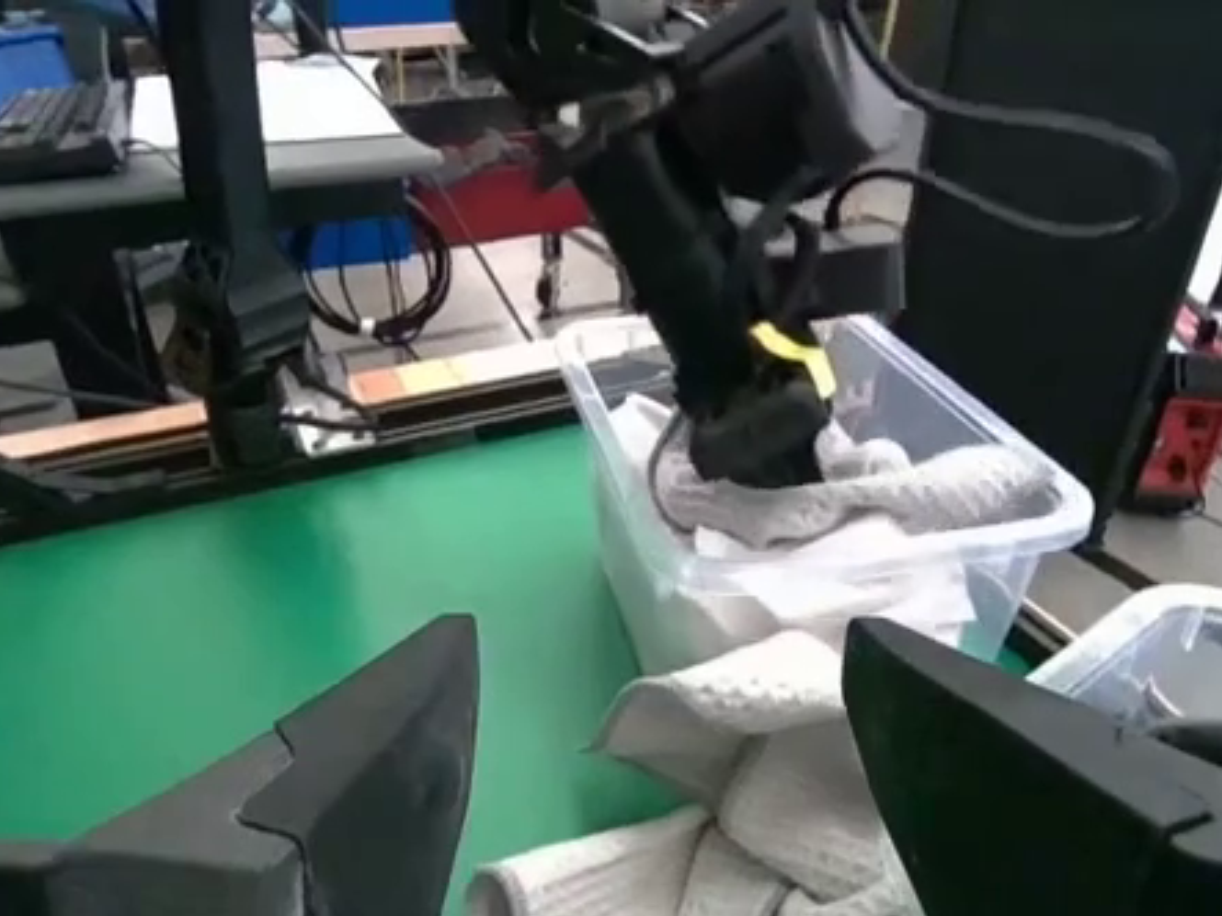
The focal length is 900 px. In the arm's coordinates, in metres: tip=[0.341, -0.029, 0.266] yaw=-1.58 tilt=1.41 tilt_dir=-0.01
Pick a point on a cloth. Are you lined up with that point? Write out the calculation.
Cloth: at (743, 895)
Where the gripper would land if it went straight down: below the image
Offset right in the image ~ 0.041 m
Offset up in the image ~ 0.135 m
Image right, in the arm's axes = (cos(yaw), sin(yaw)) = (cos(-1.58), sin(-1.58)) = (-0.009, -1.000)
Image up, in the arm's axes = (-sin(yaw), cos(yaw)) = (1.000, -0.009)
Move = offset right * image right + offset up * image up = 0.041 * (-0.009, -1.000) + 0.135 * (1.000, -0.009) = (0.135, -0.042) m
Goal = tip + move = (0.341, -0.029) + (0.135, -0.042) = (0.476, -0.071) m
Length of the move = sqrt(0.135**2 + (-0.042)**2) = 0.141 m
Lined up (within 0.02 m)? 0.141 >= 0.02, so no
